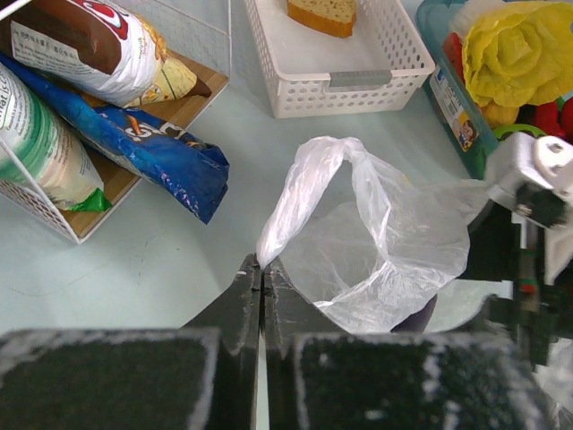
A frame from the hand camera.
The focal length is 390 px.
**If you measured from the camera, would point (75, 139) or the plastic bag at (388, 233) be closer?**
the plastic bag at (388, 233)

**If you measured from the camera, would point (408, 28) or point (40, 204) be closer?**
point (40, 204)

**If you measured from the camera, would point (312, 163) or point (368, 135) be closer?**
point (312, 163)

**If you measured from the camera, would point (380, 311) or point (485, 158) be closer?**
point (380, 311)

**For the log: distance between the plastic bag at (388, 233) and point (485, 158)? No need to be exact.**
0.31 m

